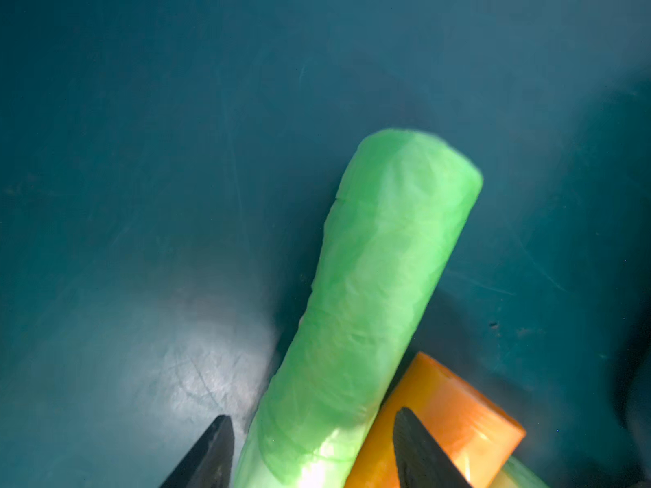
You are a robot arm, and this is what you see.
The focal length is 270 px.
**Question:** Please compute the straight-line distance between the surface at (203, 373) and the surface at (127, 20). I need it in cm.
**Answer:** 14.5 centimetres

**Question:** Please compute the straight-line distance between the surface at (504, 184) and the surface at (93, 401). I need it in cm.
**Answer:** 21.5 centimetres

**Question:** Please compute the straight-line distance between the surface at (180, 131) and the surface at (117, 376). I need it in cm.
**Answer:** 11.0 centimetres

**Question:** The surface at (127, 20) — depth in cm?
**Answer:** 11.1 centimetres

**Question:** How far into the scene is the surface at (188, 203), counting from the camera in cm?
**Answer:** 11.8 centimetres

